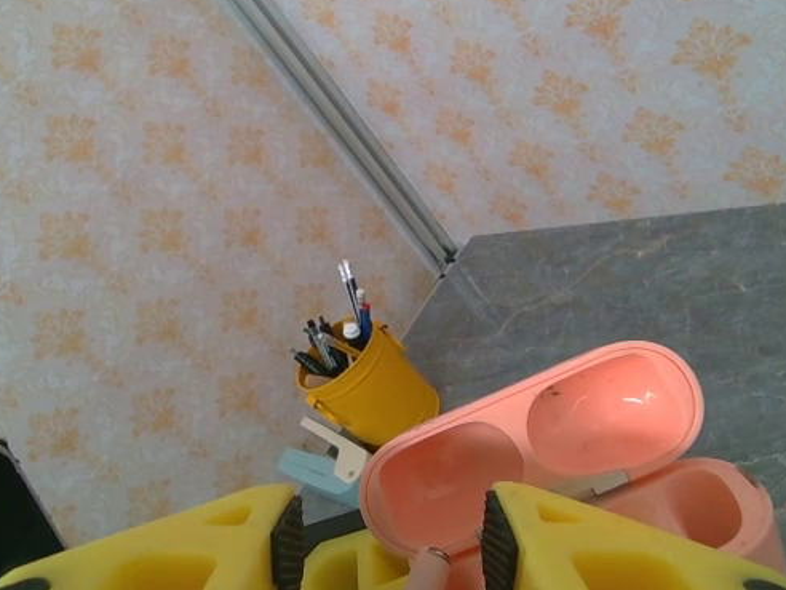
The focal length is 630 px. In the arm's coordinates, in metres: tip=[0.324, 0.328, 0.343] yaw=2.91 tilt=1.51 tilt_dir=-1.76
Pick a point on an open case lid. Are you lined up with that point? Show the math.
Open case lid: at (545, 443)
Spot straight below the gripper: (460, 576)
Offset right in the picture ≈ 0.021 m
Offset up in the picture ≈ 0.015 m
Picture right, in the arm's axes = (cos(yaw), sin(yaw)) = (cos(2.91), sin(2.91)) = (-0.973, 0.230)
Picture up, in the arm's axes = (-sin(yaw), cos(yaw)) = (-0.230, -0.973)
Move = offset right × picture right + offset up × picture up = 0.021 × (-0.973, 0.230) + 0.015 × (-0.230, -0.973) = (-0.024, -0.010) m
Target = tip + move = (0.324, 0.328) + (-0.024, -0.010) = (0.300, 0.318) m
Distance to move = √((-0.024)² + (-0.010)²) = 0.026 m
Lined up (within 0.02 m)? 0.026 ≥ 0.02, so no
